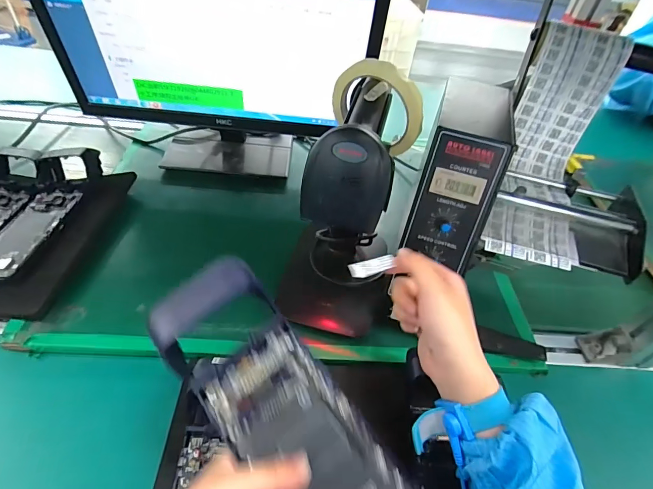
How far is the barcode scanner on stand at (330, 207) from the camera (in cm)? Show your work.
Edge pixels: (375, 78), (320, 330)
Actual size: about 27.0 cm
Apparent size = sqrt((375 - 320)^2 + (330 - 78)^2) = 258 px
Focal length: about 380 px
Distance from the camera = focal length * actual size / apparent size = 380 * 27.0 / 258 = 39.8 cm
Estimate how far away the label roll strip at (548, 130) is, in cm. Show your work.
Edge pixels: (586, 27), (526, 261)
Actual size: about 25.4 cm
Apparent size = sqrt((586 - 526)^2 + (261 - 27)^2) = 242 px
Distance from the camera = focal length * actual size / apparent size = 380 * 25.4 / 242 = 39.9 cm
